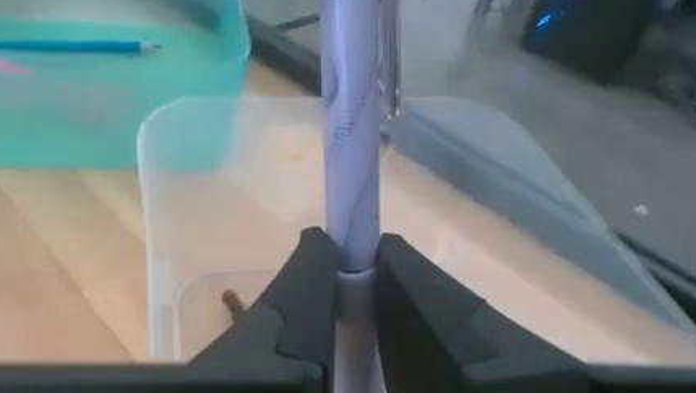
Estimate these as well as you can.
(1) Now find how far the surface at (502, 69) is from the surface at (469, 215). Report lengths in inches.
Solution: Approximately 92.6 inches.
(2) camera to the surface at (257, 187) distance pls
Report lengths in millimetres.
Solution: Approximately 284 millimetres.
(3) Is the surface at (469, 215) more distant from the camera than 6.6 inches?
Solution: Yes.
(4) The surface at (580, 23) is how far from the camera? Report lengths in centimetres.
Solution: Approximately 253.3 centimetres.
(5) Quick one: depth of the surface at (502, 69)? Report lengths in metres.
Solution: Approximately 2.483 metres.
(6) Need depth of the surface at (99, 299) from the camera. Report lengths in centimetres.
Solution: Approximately 21.0 centimetres.
